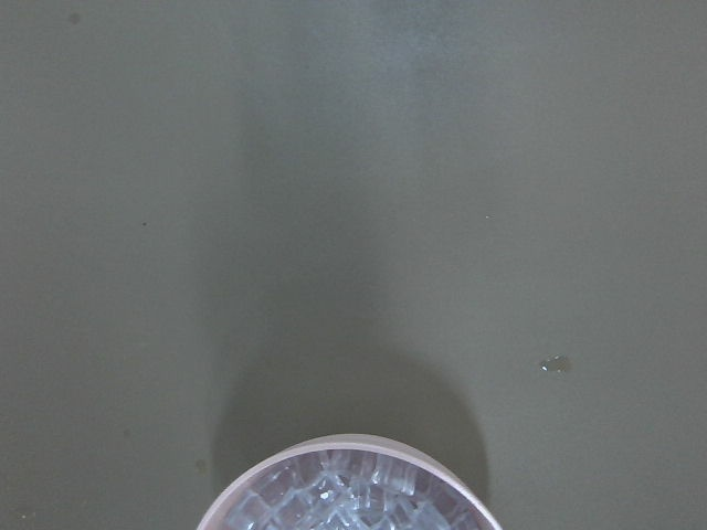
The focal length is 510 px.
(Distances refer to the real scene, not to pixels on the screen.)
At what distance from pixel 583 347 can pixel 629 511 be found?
12.0 cm

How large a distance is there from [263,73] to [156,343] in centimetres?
22.4

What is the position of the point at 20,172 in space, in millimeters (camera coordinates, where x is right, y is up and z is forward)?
(-268, 73, 408)

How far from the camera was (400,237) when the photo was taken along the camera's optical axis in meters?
0.377

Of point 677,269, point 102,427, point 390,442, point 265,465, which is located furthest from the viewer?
point 102,427

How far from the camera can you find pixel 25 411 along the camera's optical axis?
40.7 centimetres

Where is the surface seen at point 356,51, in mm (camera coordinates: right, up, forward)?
(1, 158, 380)

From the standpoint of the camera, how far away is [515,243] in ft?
1.209

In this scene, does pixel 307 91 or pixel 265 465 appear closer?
pixel 265 465

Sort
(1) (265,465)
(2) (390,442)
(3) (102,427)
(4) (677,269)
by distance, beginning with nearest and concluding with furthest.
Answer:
(1) (265,465), (2) (390,442), (4) (677,269), (3) (102,427)

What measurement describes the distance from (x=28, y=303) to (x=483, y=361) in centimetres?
35.8

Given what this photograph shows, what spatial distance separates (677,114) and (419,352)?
248 mm

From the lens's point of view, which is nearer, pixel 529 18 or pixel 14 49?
pixel 529 18

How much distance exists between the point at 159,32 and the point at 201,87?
5.6cm

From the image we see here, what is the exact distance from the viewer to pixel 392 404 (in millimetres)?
377

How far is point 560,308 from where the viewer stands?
36.5cm

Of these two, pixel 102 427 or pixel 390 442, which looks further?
pixel 102 427

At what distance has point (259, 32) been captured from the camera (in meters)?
0.388

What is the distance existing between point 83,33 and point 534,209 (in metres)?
0.374

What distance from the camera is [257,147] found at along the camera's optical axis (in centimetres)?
38.8

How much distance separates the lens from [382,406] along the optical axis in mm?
378

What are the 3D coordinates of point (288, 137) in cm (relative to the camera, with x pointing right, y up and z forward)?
(-5.0, 9.5, 38.6)

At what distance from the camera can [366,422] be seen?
1.245ft
